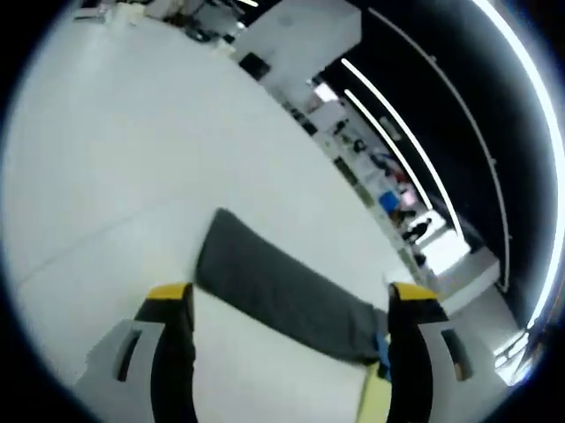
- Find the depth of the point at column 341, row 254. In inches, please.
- 13.7 in from the camera.
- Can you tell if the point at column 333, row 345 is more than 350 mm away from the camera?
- No.
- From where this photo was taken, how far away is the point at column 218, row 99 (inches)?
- Close to 13.9 in.
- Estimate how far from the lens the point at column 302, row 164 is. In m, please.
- It's about 0.510 m away.
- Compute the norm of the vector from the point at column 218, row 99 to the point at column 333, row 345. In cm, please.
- Best guess: 49.2 cm.
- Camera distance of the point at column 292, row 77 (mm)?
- The point at column 292, row 77 sits about 2367 mm away.
